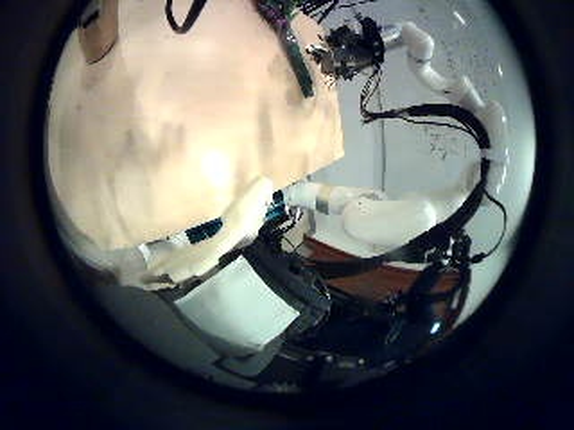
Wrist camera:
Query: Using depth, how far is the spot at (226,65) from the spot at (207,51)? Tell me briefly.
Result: The Euclidean distance from the spot at (226,65) to the spot at (207,51) measures 6.1cm.
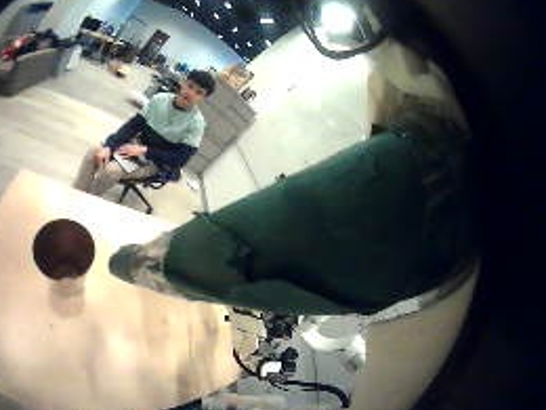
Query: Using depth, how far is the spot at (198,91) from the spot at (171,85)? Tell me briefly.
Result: The Euclidean distance from the spot at (198,91) to the spot at (171,85) measures 305.7cm.
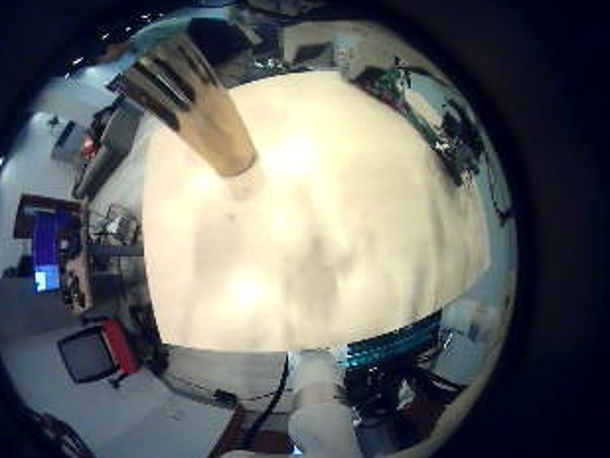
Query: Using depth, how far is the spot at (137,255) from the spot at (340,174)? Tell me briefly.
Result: The Euclidean distance from the spot at (137,255) to the spot at (340,174) measures 136.8cm.
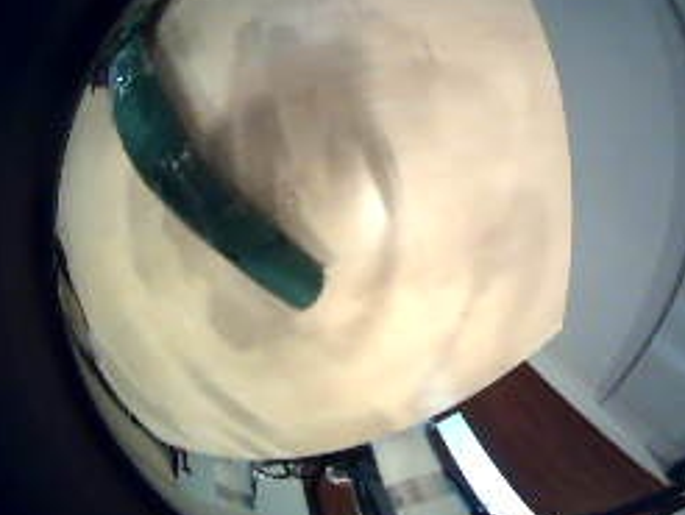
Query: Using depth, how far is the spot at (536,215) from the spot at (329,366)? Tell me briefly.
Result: The Euclidean distance from the spot at (536,215) to the spot at (329,366) measures 24.6cm.
